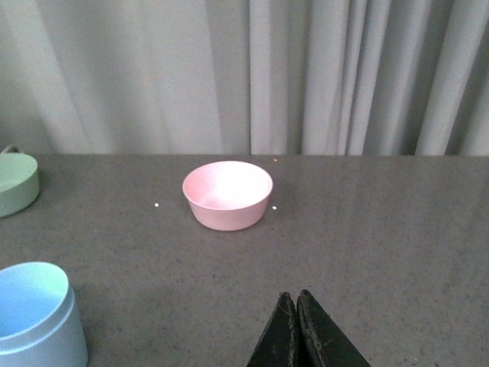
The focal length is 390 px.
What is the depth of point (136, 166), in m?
0.656
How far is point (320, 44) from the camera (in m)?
0.568
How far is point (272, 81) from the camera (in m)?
0.598
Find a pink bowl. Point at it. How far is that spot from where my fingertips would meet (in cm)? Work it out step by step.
Where the fingertips would meet: pixel (293, 301), depth ≈ 10.0 cm
Pink bowl: pixel (226, 192), depth ≈ 57.4 cm
Forward = object depth − fingertip depth = 57.4 − 10.0 = 47.4 cm
Right of the fingertips ≈ -6.1 cm
Down from the fingertips ≈ -5.4 cm
Total distance = √(forward² + right² + down²) = √(47.4² + (-6.1)² + (-5.4)²) = 48.1 cm
